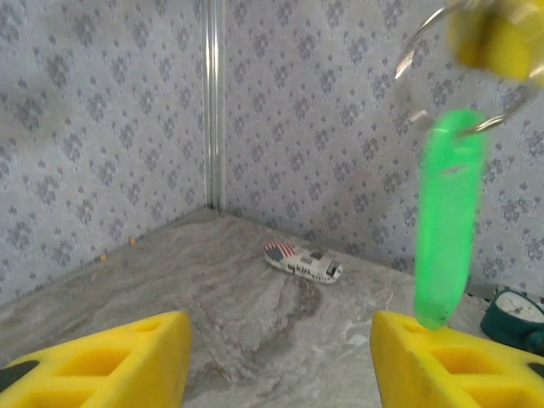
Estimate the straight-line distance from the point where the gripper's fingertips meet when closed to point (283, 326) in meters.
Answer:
0.47

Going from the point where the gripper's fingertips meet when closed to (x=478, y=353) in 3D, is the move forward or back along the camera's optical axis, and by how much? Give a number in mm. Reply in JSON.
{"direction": "back", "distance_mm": 24}

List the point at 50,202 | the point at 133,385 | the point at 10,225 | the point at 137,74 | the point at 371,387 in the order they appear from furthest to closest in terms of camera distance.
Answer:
the point at 137,74, the point at 50,202, the point at 10,225, the point at 371,387, the point at 133,385

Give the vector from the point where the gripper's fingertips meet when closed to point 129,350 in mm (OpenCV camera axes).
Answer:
(-32, -4, -23)

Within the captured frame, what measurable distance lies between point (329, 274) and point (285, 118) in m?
0.39

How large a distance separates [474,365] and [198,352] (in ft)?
1.57

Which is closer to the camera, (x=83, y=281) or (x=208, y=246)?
(x=83, y=281)

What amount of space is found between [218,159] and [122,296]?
1.533ft

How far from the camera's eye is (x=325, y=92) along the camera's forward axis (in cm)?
73.5

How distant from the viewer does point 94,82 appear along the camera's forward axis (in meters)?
0.61

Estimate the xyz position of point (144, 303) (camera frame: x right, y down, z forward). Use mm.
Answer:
(-225, 169, 569)

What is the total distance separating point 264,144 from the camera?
33.85 inches

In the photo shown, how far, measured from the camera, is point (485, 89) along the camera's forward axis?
589 millimetres

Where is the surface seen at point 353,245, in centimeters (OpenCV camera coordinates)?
(19.0, 10.0, 82.4)

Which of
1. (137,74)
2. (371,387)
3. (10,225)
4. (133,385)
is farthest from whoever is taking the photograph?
(137,74)

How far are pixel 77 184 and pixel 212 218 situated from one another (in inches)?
13.26

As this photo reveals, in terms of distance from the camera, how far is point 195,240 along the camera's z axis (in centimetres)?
77.0

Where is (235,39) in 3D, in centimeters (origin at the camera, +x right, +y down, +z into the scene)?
(-9.9, -39.9, 80.1)

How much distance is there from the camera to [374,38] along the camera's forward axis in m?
0.65

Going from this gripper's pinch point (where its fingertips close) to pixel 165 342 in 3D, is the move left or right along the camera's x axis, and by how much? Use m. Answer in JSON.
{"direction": "left", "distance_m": 0.027}

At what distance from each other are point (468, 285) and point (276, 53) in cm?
66.5

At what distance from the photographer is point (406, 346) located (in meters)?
0.07

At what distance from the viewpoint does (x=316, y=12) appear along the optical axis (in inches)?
27.16

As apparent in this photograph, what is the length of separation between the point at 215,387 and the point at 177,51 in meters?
0.68

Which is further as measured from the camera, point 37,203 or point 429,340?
point 37,203

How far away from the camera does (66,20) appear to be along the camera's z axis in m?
0.54

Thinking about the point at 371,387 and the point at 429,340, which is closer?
the point at 429,340
